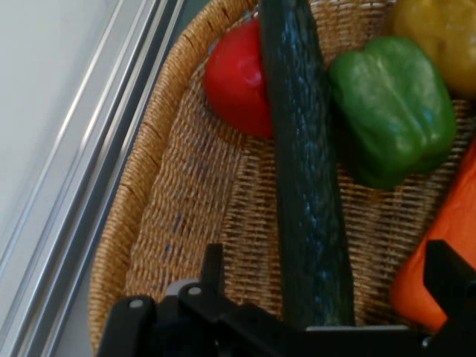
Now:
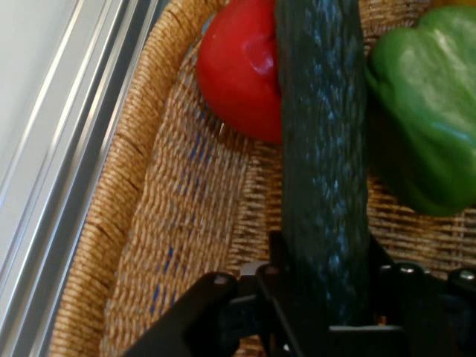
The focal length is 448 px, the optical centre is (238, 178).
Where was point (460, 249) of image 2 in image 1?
[397, 215]
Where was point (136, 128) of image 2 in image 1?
[157, 119]
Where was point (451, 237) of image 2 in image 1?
[391, 206]
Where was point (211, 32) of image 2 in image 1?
[215, 51]
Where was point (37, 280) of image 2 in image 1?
[67, 248]
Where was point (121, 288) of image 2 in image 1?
[143, 236]
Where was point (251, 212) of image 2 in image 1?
[242, 189]
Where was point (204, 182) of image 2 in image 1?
[207, 166]
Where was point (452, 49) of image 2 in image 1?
[385, 66]
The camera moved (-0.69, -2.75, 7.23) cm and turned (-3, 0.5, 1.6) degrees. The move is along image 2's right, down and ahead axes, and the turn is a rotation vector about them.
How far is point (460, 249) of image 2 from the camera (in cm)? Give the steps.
Match in image 1: (397, 215)
Lens distortion: small
With the camera's turn undone = (397, 215) rotated by (3, -0.5, -1.6) degrees = (393, 187)
Shift in x = 393 - 460 = -67 px
Pixels from centre = 393 - 238 = 155 px
Depth = (focal length * move right - pixels from centre * move ahead) / shift = (448 * (-0.69) - 155 * 7.23) / (-67) = (-309.12 - 1120.65) / (-67) = -1429.77 / (-67) = 21.3 cm
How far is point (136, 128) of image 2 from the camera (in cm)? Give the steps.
Match in image 1: (157, 119)
Lens distortion: small
With the camera's turn undone = (157, 119) rotated by (3, -0.5, -1.6) degrees = (150, 97)
Shift in y = 97 - 128 = -31 px
Pixels from centre = 97 - 178 = -81 px
Depth = (focal length * move down - pixels from centre * move ahead) / shift = (448 * (-2.75) - (-81) * 7.23) / (-31) = (-1232 - (-585.63)) / (-31) = -646.37 / (-31) = 20.9 cm
